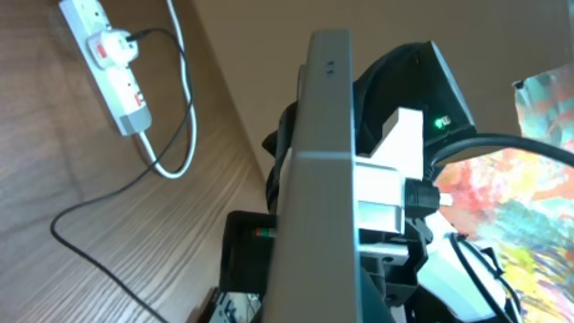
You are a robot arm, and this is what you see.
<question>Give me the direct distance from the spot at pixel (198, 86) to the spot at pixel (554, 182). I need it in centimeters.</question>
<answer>249.5 centimeters</answer>
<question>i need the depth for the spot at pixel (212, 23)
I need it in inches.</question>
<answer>37.6 inches</answer>
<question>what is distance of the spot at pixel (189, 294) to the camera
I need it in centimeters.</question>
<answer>68.6 centimeters</answer>
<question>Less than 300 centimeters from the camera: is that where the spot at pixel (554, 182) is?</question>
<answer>Yep</answer>
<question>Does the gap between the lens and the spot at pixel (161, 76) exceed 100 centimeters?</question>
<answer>Nope</answer>
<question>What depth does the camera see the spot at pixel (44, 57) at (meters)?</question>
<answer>0.525 meters</answer>
